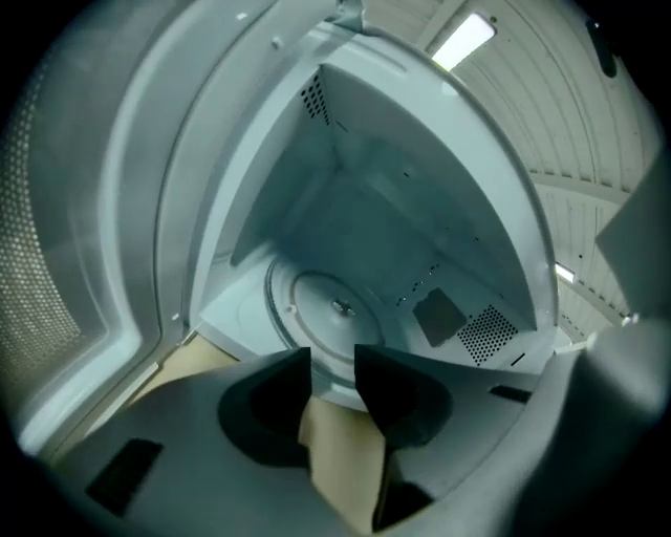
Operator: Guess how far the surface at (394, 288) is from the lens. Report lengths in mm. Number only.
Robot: 349
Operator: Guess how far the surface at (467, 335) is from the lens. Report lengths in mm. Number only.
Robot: 171
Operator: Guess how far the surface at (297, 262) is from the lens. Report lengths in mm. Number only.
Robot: 254
